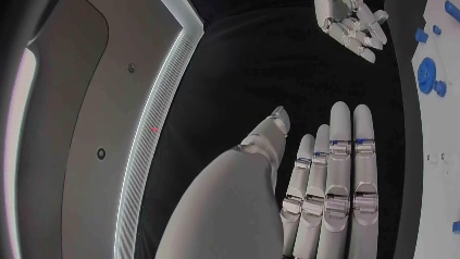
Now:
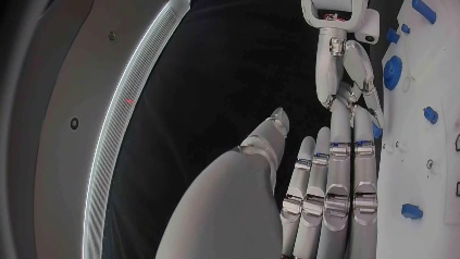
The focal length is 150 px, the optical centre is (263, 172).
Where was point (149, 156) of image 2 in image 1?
[176, 181]
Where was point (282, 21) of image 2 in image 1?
[297, 32]
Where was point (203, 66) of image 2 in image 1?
[224, 89]
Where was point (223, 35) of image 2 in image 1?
[240, 55]
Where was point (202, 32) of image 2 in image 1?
[219, 54]
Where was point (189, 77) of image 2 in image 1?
[211, 101]
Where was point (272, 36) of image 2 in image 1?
[289, 49]
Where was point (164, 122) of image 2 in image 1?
[189, 147]
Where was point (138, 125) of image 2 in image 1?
[164, 152]
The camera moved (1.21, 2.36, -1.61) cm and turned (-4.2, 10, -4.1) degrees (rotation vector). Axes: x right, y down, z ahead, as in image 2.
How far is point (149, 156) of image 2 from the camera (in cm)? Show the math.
Match in image 1: (176, 181)
Lens distortion: too large to triangulate
Estimated depth ≈ 73.0 cm
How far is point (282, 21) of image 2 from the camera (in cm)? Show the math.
Match in image 1: (297, 32)
Lens distortion: too large to triangulate
Estimated depth ≈ 69.2 cm
